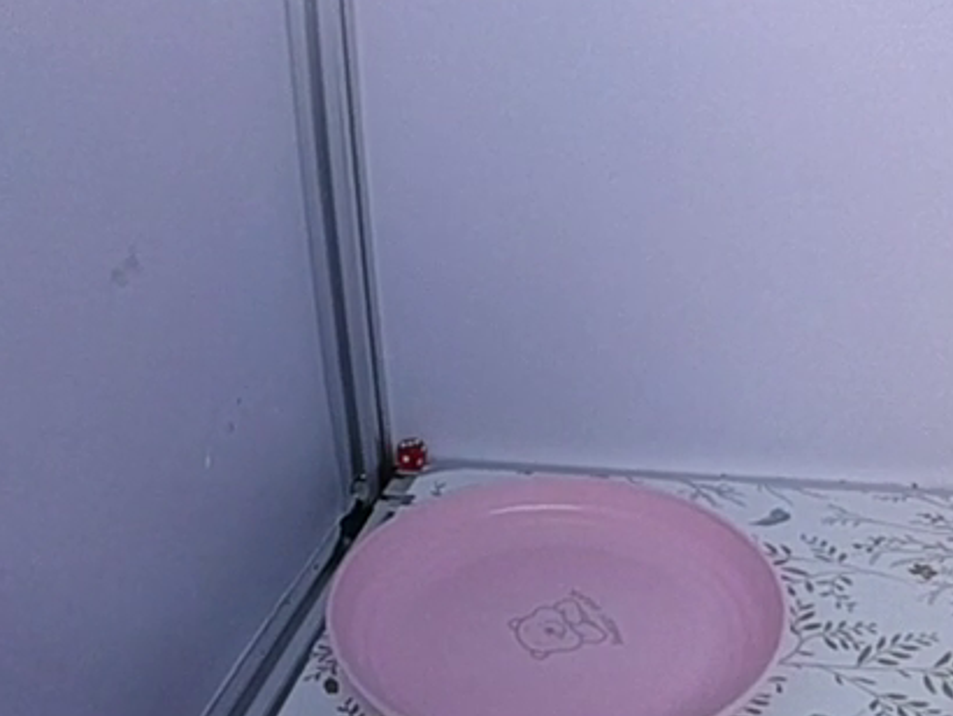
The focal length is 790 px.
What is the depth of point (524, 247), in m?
0.470
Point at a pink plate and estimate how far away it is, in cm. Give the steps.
Pixel: (554, 614)
Edge pixels: (328, 625), (784, 625)
Apparent size = 784 − 328 = 456 px
Physical size ≈ 19.2 cm
Distance = focal length × physical size ÷ apparent size = 790 × 19.2 ÷ 456 = 33.3 cm
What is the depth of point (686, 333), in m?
0.469
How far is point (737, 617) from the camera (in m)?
0.332
